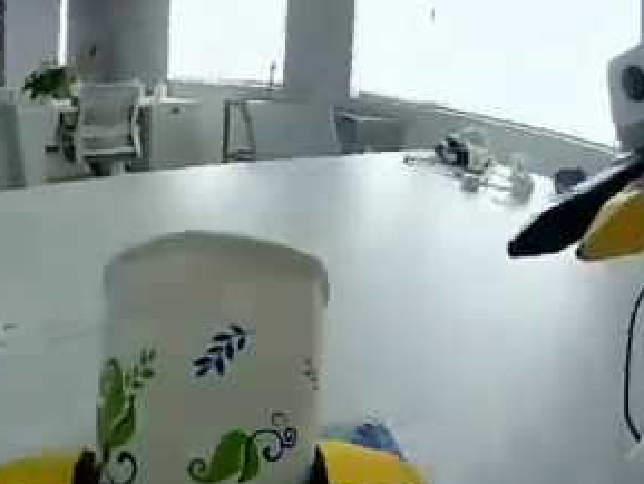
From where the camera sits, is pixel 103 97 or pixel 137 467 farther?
pixel 103 97

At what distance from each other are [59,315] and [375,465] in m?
0.433

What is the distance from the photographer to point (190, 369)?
8.7cm

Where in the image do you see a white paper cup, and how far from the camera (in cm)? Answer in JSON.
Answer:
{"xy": [210, 422], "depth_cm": 8.5}

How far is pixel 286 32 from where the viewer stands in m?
3.078

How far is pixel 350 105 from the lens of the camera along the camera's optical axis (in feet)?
9.411

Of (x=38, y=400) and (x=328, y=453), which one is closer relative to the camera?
(x=328, y=453)

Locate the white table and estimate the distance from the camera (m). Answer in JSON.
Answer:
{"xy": [475, 315], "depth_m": 0.556}

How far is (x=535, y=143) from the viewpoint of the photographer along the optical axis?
2164mm

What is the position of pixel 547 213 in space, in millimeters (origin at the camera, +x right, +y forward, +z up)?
(135, 256, 16)

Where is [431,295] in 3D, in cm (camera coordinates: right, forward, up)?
(14.3, 59.6, -6.7)

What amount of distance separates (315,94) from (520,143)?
1413mm

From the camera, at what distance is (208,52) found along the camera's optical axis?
3804mm

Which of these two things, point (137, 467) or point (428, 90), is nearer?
point (137, 467)

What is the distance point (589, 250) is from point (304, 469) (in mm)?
173

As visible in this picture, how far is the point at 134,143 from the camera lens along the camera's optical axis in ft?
10.493

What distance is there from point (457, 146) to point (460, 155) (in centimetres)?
4.5

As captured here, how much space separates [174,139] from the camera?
11.041 ft

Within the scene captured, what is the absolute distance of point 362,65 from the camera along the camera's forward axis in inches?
110.30
